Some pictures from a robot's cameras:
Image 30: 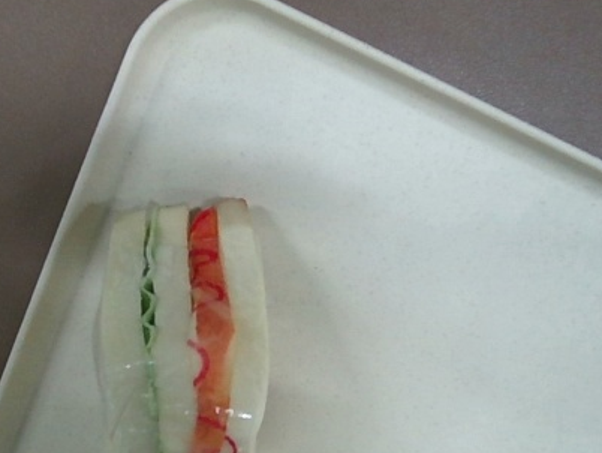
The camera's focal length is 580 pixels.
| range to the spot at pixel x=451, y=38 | 8 in. |
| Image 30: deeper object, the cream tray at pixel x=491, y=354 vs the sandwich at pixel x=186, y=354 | The cream tray. |
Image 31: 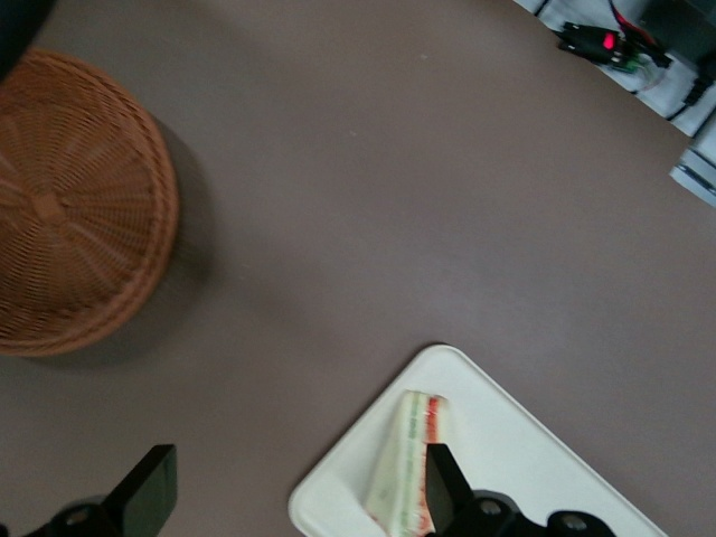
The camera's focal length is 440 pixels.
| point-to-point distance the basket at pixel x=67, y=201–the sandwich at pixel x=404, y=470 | 17 in. |
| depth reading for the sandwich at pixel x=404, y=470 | 17 in. |
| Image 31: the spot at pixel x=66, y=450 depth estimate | 19 in. |
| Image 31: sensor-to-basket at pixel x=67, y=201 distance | 17 in. |
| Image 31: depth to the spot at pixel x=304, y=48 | 18 in. |
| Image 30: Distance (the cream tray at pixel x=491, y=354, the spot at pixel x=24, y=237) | 7 in. |
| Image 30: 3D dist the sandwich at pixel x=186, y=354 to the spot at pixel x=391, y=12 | 5 in. |
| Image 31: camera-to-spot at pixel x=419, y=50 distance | 18 in. |
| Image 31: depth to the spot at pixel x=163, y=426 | 19 in. |
